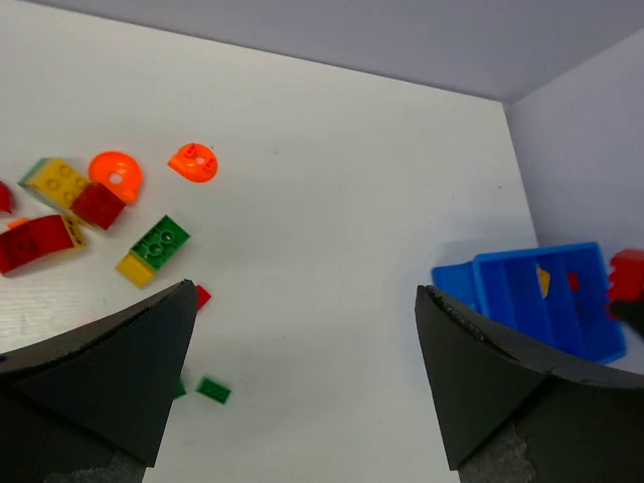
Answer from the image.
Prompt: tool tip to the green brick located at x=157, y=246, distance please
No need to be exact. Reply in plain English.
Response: I'd put it at 11 in.

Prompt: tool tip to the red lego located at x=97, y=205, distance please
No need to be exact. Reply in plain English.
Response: I'd put it at 11 in.

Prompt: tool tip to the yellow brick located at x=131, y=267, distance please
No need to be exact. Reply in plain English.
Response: I'd put it at 11 in.

